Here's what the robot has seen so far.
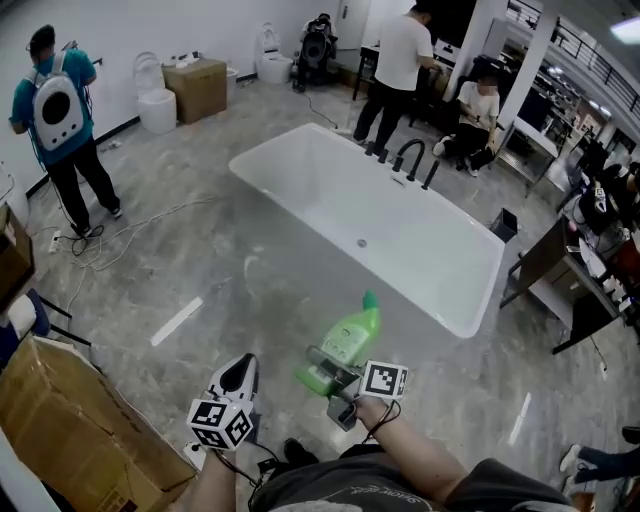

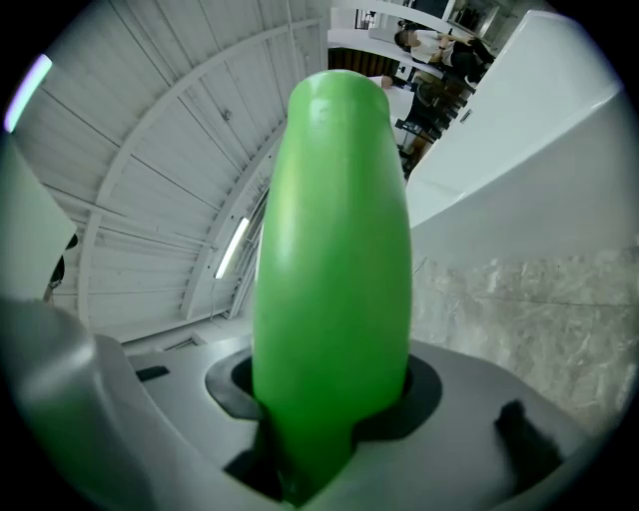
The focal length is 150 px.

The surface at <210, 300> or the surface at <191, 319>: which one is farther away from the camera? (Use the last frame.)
It's the surface at <210, 300>.
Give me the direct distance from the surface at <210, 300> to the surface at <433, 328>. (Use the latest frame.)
Close to 3.86 m.
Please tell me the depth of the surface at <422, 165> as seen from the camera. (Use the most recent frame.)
That's 1.00 m.
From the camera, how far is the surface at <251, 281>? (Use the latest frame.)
Maybe 3.72 m.
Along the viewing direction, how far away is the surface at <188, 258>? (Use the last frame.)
Approximately 1.94 m.
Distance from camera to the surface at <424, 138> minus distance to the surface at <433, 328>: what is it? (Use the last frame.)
1.35 m behind.
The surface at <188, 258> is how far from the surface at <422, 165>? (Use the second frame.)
Best guess: 3.23 m.
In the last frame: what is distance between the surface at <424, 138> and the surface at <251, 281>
Somewhere around 5.24 m.
